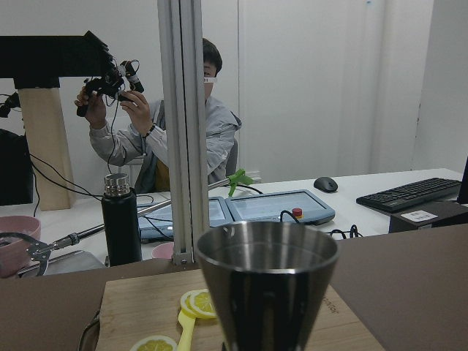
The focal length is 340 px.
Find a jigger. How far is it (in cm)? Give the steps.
Pixel: (254, 307)
Edge pixels: (208, 286), (327, 286)
Size in pixels = 327 - 208 = 119 px
Physical size ≈ 5.2 cm
Depth = focal length · physical size / size in pixels = 340 · 5.2 / 119 = 14.9 cm
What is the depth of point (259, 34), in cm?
235.4
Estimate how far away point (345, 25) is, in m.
2.465
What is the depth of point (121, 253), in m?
0.717
